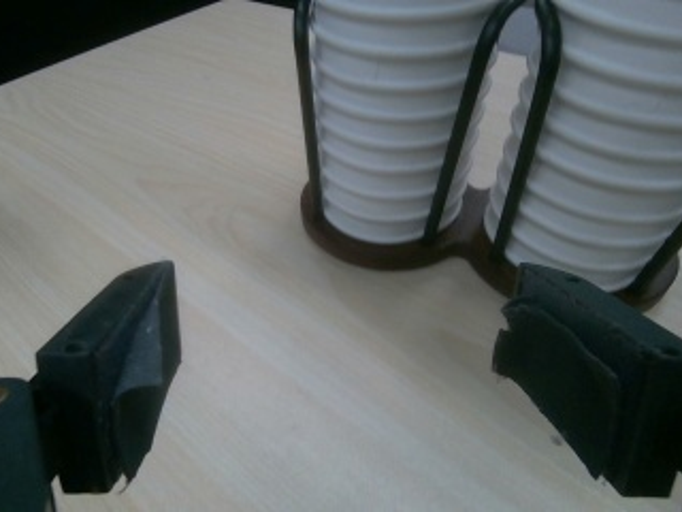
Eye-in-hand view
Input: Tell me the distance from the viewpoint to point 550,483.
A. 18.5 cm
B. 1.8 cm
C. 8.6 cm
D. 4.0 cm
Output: A. 18.5 cm
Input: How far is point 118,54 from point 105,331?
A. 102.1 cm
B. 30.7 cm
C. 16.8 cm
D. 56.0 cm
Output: D. 56.0 cm
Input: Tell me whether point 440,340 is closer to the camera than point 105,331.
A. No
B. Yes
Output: A. No
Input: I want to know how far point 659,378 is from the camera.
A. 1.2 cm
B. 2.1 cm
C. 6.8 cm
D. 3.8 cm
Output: C. 6.8 cm
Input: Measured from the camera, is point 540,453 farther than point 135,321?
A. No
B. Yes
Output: B. Yes
